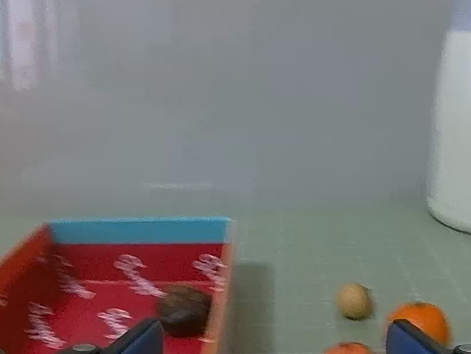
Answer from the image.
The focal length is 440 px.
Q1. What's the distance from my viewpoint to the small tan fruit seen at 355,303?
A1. Around 0.306 m.

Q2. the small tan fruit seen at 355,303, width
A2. Around 0.026 m.

